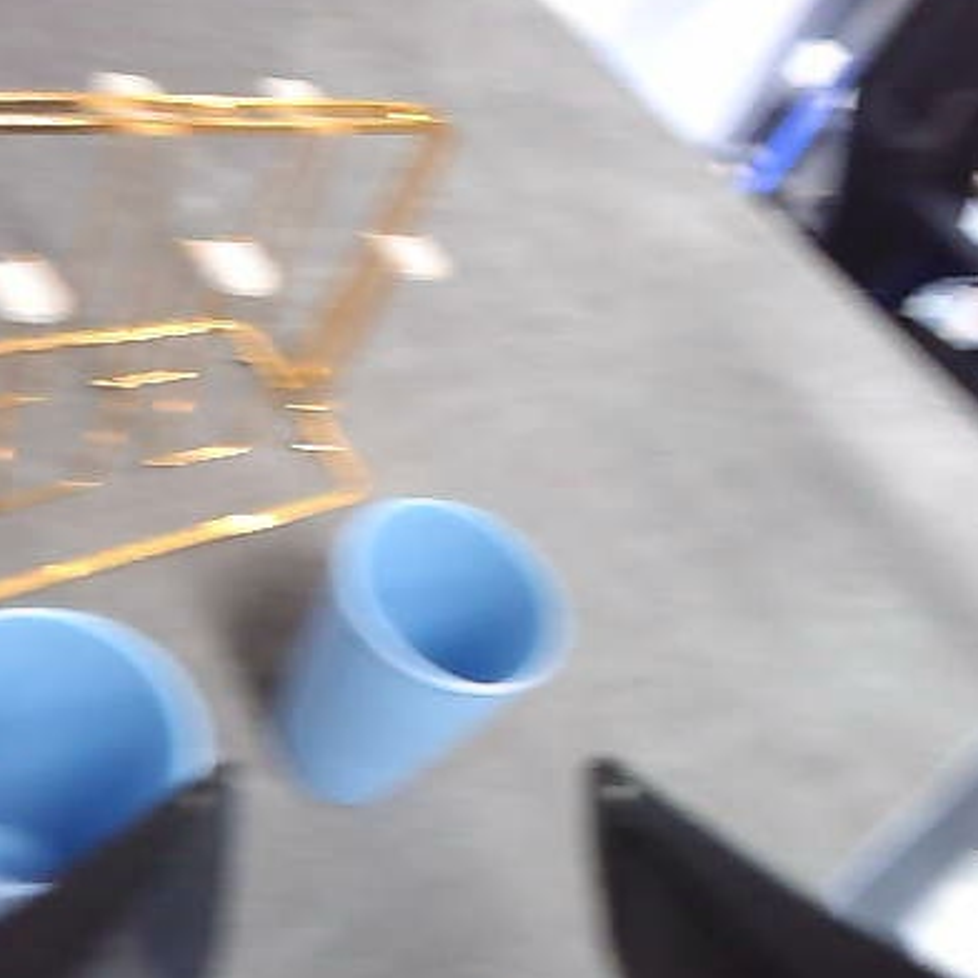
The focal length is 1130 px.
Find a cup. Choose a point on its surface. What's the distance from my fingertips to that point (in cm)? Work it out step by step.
Where the fingertips would meet: at (410, 798), depth ≈ 13.3 cm
Cup: at (438, 619), depth ≈ 44.5 cm
Ahead = object depth - fingertip depth = 44.5 - 13.3 = 31.2 cm
Right of the fingertips ≈ 1.1 cm
Down from the fingertips ≈ -0.7 cm
Total distance = sqrt(ahead^2 + right^2 + down^2) = sqrt(31.2^2 + 1.1^2 + (-0.7)^2) = 31.2 cm
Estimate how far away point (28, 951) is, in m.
0.088
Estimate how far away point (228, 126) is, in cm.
38.9
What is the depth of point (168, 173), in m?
0.661
